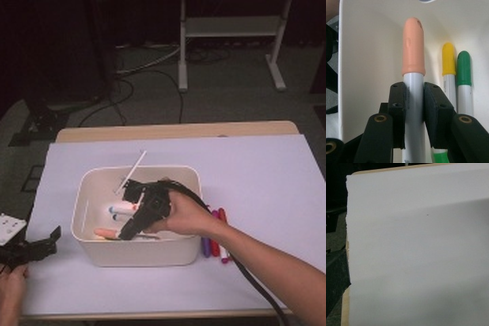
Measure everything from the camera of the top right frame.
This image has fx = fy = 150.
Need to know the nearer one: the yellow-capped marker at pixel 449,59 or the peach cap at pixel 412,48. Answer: the peach cap
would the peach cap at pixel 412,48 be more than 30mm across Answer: no
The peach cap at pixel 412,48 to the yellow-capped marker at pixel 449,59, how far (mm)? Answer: 105mm
